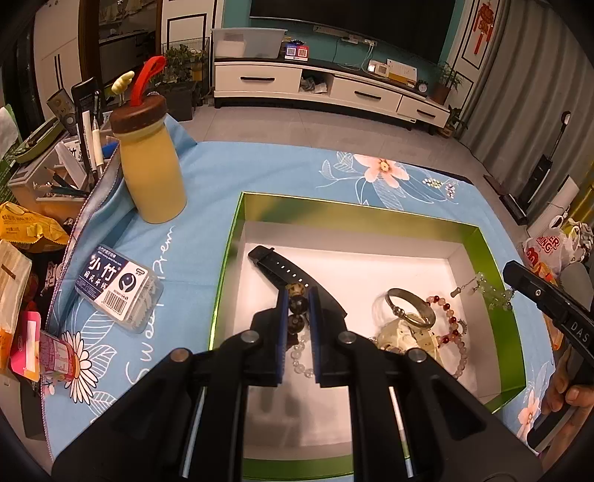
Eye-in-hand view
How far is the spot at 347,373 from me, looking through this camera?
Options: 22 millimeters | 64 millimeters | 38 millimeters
64 millimeters
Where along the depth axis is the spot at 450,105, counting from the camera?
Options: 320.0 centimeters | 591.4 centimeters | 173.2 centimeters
173.2 centimeters
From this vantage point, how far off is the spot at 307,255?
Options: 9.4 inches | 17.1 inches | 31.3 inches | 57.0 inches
9.4 inches
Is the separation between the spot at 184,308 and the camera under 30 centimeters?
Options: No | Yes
Yes
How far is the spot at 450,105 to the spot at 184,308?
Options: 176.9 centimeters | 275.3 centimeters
275.3 centimeters
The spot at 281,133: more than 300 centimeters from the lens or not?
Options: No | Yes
No
